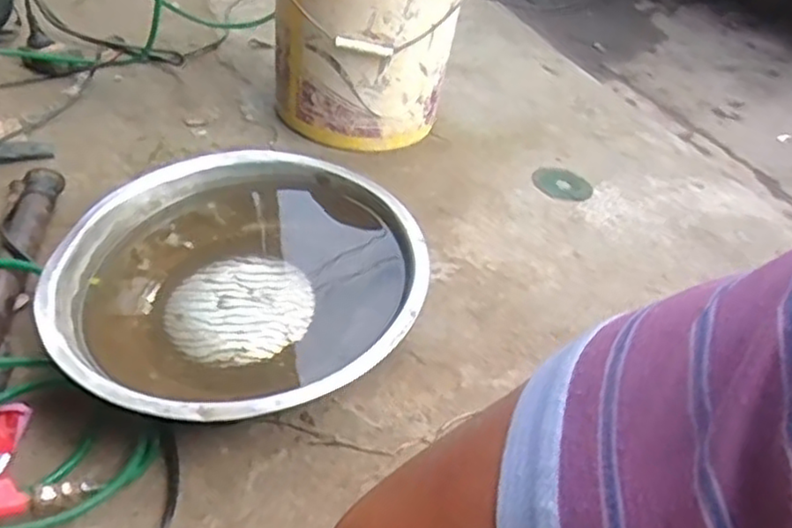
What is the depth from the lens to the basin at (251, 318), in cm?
75.3
